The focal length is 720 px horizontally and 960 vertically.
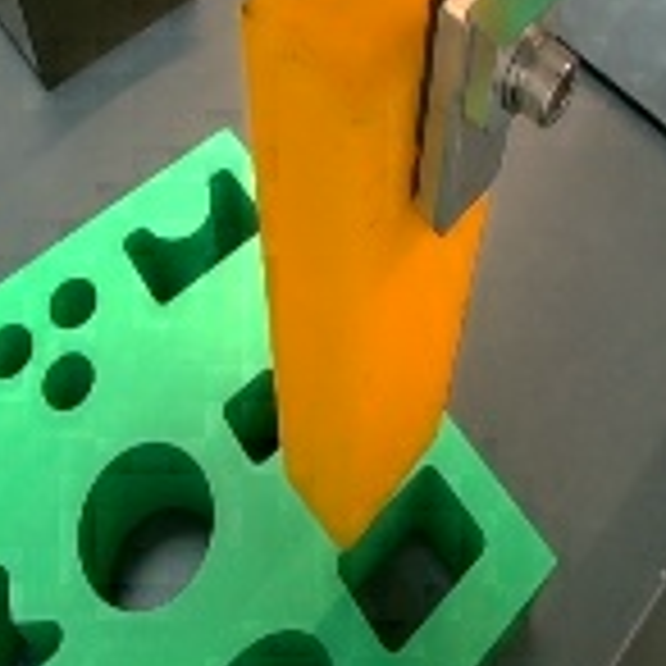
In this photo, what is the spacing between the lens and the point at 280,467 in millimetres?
296

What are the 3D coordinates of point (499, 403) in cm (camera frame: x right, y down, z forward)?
(8.5, 2.7, 36.7)

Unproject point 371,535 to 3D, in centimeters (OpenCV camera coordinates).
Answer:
(1.6, 6.1, 29.5)

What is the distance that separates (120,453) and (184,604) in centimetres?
5.6

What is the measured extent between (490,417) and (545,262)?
3.36 inches

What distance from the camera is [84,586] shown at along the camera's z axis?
0.904ft

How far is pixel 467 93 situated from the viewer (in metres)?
0.120

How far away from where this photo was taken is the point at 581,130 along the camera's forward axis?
1.477 feet

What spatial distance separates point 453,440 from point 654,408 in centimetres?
13.0

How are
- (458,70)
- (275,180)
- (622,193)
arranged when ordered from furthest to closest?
(622,193), (275,180), (458,70)

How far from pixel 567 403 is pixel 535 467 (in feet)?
0.111

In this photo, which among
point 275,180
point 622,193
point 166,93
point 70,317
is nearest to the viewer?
point 275,180

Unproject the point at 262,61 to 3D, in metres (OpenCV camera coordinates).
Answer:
(-0.013, -0.038, 0.130)

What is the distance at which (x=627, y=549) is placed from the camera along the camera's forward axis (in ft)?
1.103

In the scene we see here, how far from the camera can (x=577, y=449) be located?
0.357 metres

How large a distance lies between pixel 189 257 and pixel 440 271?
0.209 m

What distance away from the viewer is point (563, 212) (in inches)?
16.58

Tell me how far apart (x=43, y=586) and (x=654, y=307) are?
0.321 meters

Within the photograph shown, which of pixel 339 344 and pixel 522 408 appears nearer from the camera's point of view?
pixel 339 344

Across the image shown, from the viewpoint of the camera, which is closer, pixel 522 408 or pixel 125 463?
pixel 125 463

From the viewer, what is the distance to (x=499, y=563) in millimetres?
281

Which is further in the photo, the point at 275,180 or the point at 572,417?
the point at 572,417

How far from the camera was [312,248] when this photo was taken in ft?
0.494
